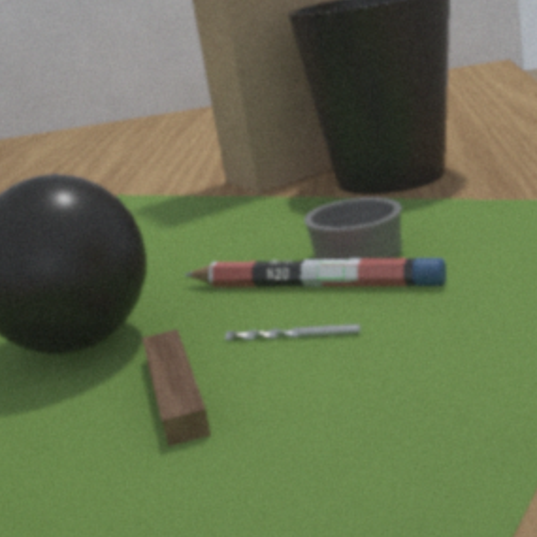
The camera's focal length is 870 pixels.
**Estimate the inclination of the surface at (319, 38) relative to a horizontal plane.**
82 deg

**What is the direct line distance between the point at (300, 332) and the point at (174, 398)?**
6.3 cm

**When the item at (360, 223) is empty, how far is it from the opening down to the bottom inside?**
1.5 cm

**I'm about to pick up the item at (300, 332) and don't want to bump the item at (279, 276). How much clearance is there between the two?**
3.5 cm

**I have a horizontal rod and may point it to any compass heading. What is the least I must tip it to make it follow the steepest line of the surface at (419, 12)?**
83 deg

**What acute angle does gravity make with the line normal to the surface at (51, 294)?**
90 deg

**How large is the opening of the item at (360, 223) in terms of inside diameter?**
3.6 cm

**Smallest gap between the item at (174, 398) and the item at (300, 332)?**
1.6 cm

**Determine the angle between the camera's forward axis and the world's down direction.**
70 deg

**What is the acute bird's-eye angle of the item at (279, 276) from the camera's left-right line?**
21 deg

